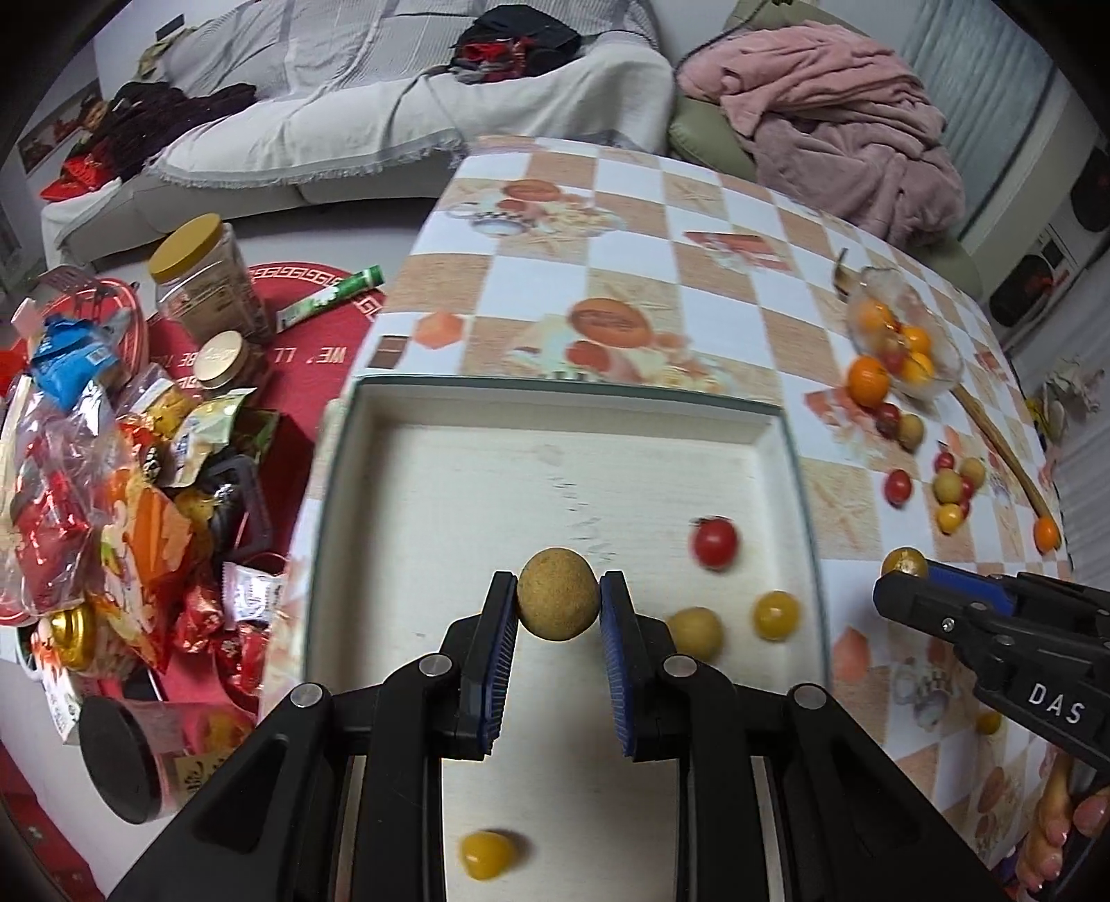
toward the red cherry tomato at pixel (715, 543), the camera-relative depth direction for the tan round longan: farther
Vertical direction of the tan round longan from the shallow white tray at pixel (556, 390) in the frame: down
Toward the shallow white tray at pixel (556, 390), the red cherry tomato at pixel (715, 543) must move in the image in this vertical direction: up.
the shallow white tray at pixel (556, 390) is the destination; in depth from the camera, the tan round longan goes farther
